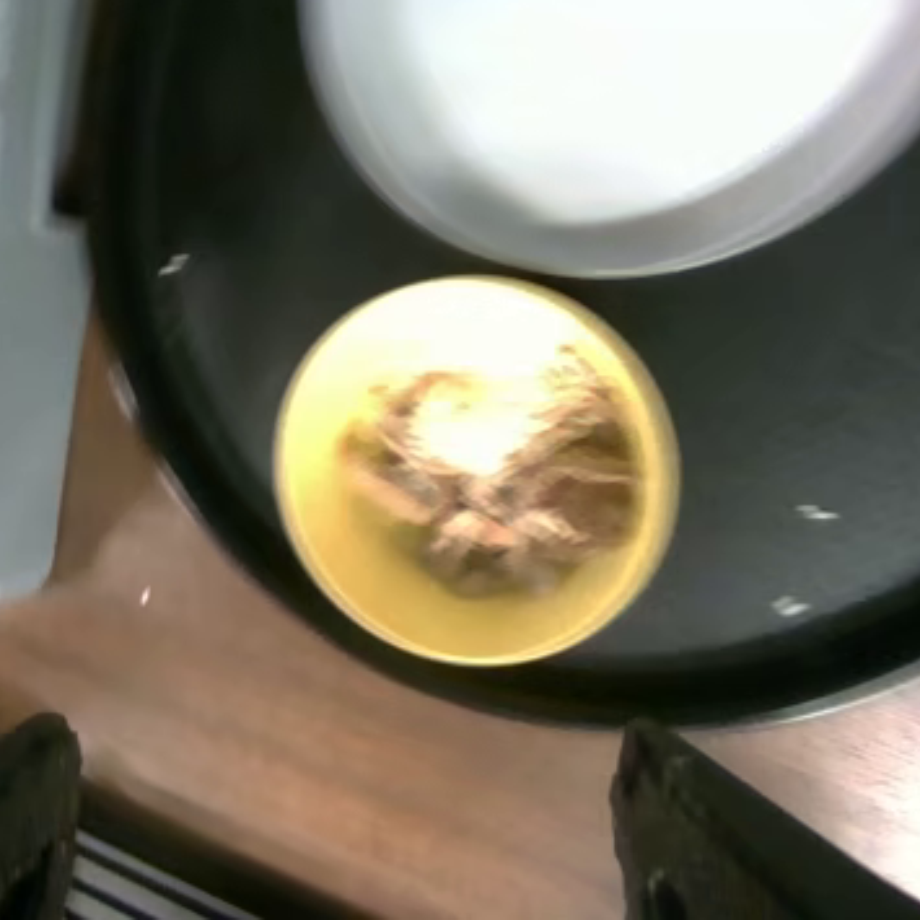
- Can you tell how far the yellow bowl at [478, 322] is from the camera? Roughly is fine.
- It's 27 centimeters away.
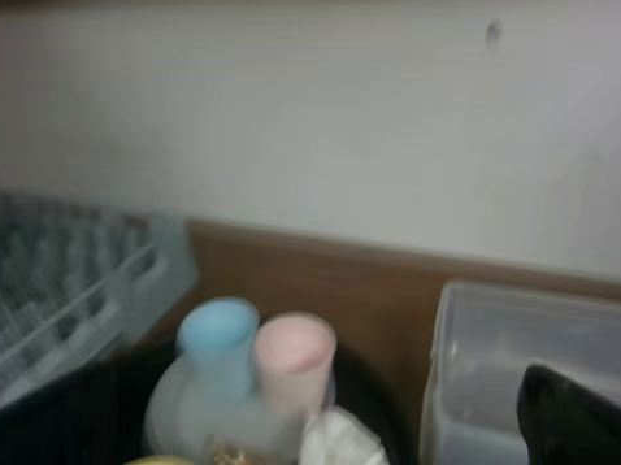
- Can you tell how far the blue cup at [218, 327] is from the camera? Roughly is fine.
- It's 46 centimeters away.
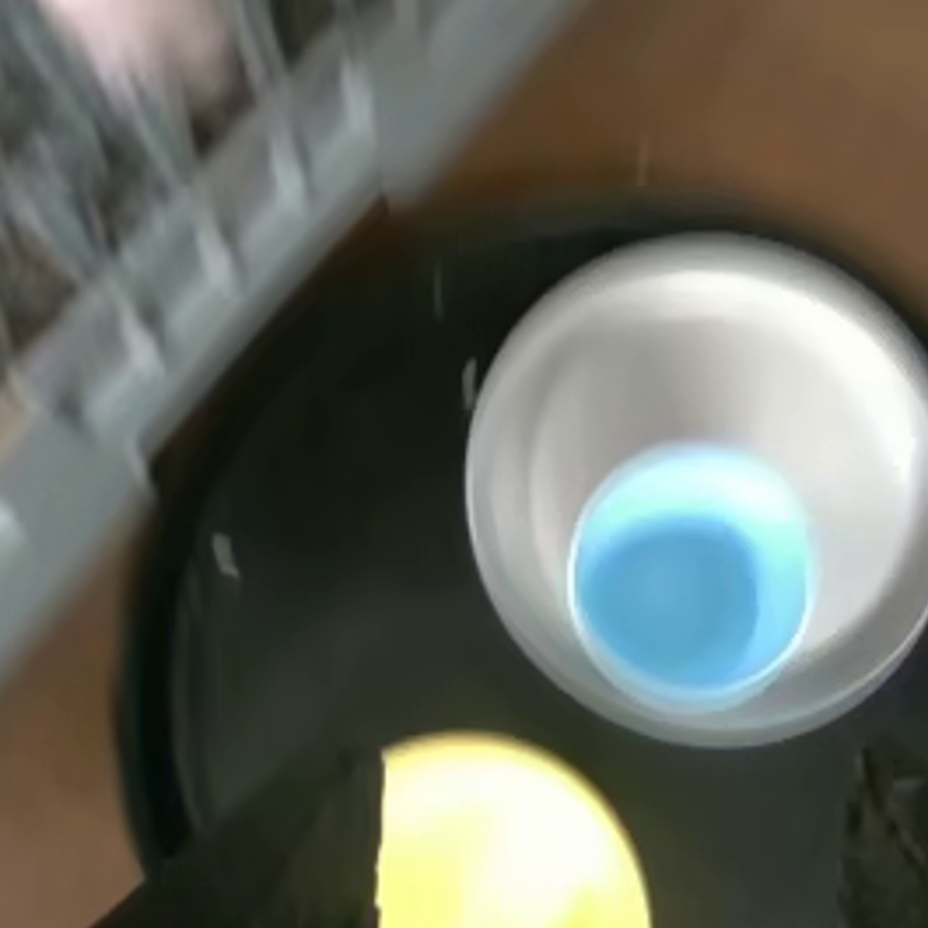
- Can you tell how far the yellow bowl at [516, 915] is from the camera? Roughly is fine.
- It's 39 centimeters away.
